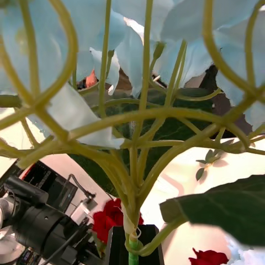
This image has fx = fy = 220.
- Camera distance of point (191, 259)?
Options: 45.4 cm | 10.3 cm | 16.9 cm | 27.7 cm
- 45.4 cm
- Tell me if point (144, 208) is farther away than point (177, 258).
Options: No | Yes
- Yes
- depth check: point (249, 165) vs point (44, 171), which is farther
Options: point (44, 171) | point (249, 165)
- point (44, 171)
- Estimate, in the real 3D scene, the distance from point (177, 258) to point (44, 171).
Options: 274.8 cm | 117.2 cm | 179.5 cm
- 179.5 cm
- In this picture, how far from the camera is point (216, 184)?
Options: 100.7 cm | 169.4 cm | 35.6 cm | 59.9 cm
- 59.9 cm
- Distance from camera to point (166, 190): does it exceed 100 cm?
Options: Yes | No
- No
